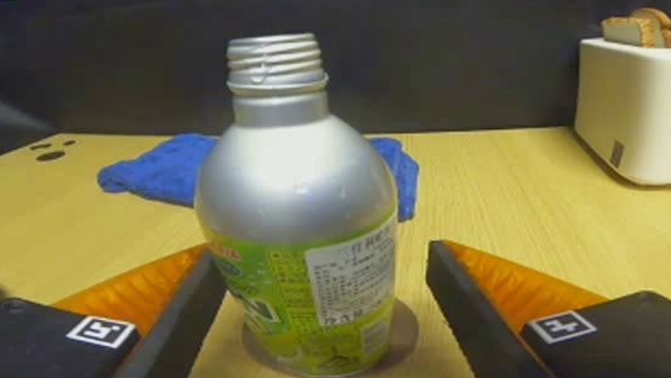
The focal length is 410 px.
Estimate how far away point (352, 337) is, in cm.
13.8
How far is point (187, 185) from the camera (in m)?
0.39
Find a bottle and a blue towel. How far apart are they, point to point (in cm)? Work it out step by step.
Bottle: at (297, 193), depth ≈ 11.0 cm
Blue towel: at (154, 175), depth ≈ 41.6 cm
Gap across the image ≈ 17.0 cm
Depth gap = 41.6 - 11.0 = 30.6 cm
Total distance = √(gap across the image² + depth gap²) = √(17.0² + 30.6²) = 35.0 cm
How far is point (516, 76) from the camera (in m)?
0.48
